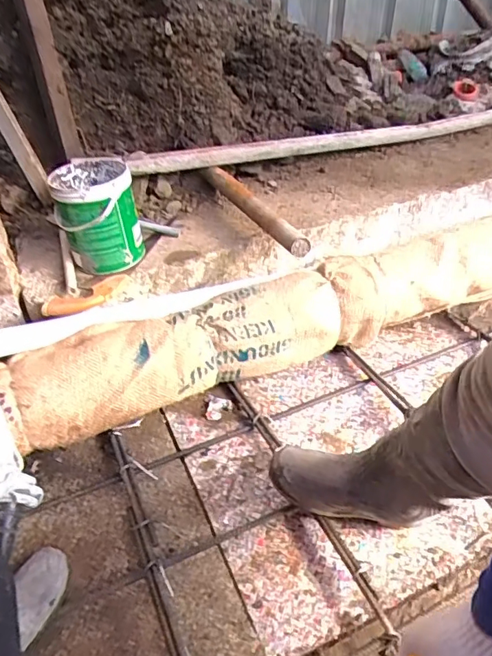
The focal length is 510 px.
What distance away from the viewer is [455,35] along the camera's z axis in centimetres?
183.1

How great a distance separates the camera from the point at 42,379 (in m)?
0.944

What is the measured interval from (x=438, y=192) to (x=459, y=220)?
12.8 centimetres

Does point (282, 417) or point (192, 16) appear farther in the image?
point (192, 16)

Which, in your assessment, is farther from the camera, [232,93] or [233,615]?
[232,93]

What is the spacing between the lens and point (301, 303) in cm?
110.0

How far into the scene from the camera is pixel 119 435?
3.470ft

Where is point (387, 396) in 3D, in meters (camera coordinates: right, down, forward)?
(0.314, 0.151, 1.130)

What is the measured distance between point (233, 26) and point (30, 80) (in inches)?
23.08

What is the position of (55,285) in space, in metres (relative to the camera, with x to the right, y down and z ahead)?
(-0.410, -0.092, 1.098)

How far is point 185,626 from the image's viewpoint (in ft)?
2.651

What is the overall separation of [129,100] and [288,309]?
748mm

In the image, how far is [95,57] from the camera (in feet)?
4.381

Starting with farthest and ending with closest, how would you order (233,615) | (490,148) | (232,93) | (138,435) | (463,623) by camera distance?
(490,148)
(232,93)
(138,435)
(233,615)
(463,623)

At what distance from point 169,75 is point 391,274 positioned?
2.531 feet

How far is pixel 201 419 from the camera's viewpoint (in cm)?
109.2

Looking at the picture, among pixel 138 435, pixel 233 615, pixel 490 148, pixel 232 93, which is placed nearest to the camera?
pixel 233 615

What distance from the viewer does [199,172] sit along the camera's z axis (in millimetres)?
1344

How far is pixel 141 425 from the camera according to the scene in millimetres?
1072

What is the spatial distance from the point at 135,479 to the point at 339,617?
0.437m

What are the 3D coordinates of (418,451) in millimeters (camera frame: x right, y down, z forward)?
(239, 171, 710)

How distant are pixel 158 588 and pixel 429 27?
187.5 centimetres

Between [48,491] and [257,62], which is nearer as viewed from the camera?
[48,491]
